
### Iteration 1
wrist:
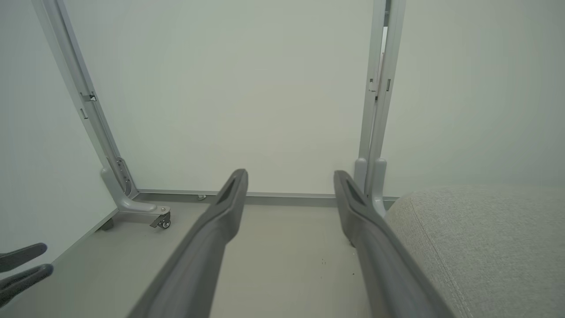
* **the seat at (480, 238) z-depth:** 283 millimeters
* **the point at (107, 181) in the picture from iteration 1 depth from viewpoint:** 774 millimeters

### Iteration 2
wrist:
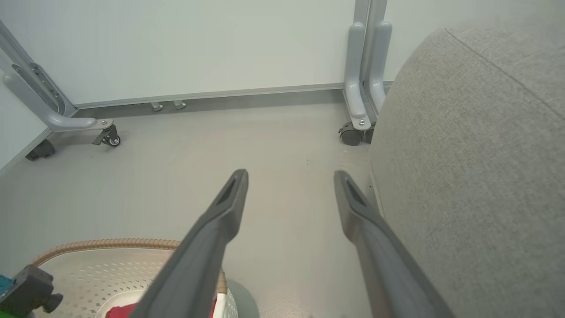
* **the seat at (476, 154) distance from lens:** 146 millimeters
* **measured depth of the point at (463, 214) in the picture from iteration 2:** 148 millimeters
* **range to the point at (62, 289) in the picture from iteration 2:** 295 millimeters

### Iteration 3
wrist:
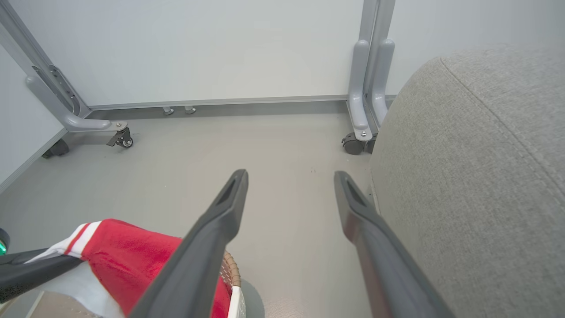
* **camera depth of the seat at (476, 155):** 170 millimeters
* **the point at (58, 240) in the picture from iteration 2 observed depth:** 469 millimeters
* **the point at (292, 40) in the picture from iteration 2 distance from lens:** 568 millimeters
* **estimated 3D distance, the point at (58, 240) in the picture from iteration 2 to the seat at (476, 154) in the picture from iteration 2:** 746 millimeters
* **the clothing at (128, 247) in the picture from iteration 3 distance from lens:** 213 millimeters
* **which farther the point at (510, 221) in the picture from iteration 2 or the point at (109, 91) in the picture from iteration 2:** the point at (109, 91) in the picture from iteration 2
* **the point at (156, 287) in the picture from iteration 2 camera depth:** 57 millimeters
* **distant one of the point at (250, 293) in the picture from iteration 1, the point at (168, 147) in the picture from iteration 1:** the point at (168, 147) in the picture from iteration 1
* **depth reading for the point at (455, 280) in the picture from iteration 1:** 254 millimeters
